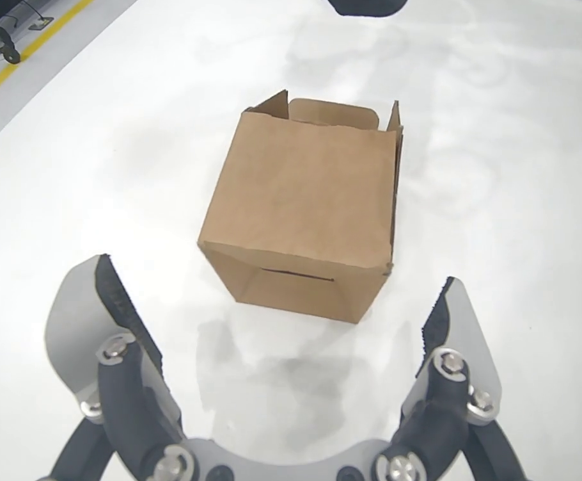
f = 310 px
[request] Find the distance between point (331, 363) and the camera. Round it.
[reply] 0.18 m
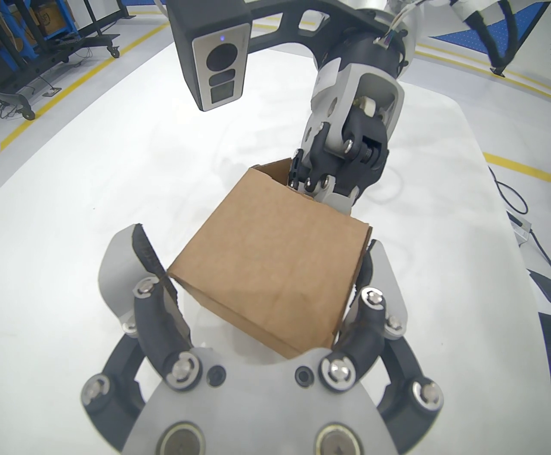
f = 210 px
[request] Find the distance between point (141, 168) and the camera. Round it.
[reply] 0.23 m
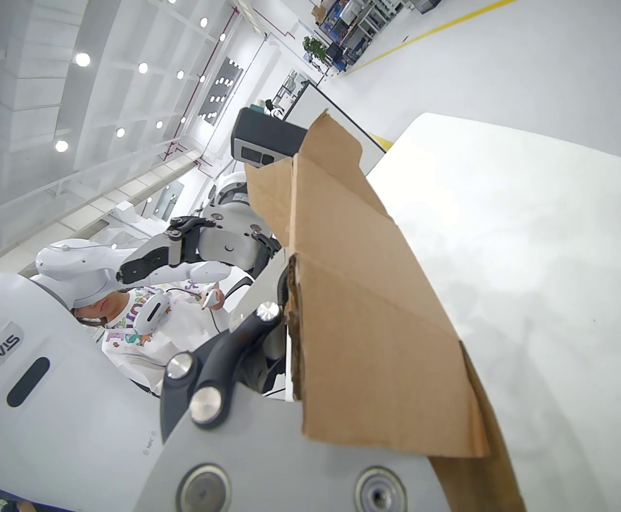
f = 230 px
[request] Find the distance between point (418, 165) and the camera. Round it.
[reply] 0.46 m
